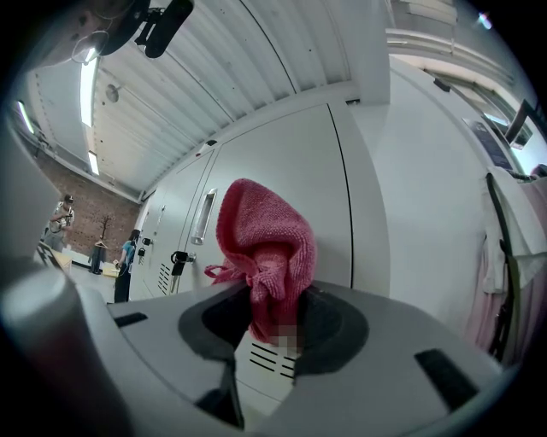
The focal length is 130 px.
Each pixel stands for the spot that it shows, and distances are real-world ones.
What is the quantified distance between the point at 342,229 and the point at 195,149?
2055 millimetres

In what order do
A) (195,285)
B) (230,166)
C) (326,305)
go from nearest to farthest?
1. (326,305)
2. (195,285)
3. (230,166)

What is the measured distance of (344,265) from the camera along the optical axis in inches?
3.81

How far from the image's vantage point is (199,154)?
0.365 metres

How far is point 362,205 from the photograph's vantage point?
105mm

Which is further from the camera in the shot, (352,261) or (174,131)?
(174,131)

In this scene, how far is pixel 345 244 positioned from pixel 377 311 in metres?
0.063

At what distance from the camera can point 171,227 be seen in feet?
0.923

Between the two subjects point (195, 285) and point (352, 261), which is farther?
point (195, 285)

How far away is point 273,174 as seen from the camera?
172 mm

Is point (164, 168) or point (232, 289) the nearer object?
point (232, 289)

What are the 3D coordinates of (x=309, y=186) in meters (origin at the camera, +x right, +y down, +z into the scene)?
(0.041, -0.034, 0.139)

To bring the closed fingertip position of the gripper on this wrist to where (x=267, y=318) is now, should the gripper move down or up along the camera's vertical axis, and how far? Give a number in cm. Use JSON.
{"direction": "down", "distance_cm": 2.6}

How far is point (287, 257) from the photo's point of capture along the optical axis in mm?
86

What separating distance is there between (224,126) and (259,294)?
1.699m

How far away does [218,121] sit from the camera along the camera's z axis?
1.196 m

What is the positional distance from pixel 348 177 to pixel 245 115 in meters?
1.482

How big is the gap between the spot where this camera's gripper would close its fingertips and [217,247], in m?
0.099

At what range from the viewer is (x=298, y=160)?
0.160m

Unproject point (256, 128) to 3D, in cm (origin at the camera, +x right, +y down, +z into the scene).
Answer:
(-3.5, -19.1, 24.7)

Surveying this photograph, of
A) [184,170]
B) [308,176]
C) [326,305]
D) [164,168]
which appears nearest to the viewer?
[326,305]

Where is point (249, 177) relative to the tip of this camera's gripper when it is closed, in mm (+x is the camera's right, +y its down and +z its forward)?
(-30, -113, 88)

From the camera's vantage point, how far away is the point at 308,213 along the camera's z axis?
12.9 cm

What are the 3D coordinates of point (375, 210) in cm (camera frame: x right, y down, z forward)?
(9.2, -0.6, 9.8)

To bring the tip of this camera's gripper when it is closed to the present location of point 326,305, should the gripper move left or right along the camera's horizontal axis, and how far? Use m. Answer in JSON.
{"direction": "right", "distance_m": 0.038}

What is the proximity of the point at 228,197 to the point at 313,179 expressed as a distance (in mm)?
94

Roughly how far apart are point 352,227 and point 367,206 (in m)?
0.024
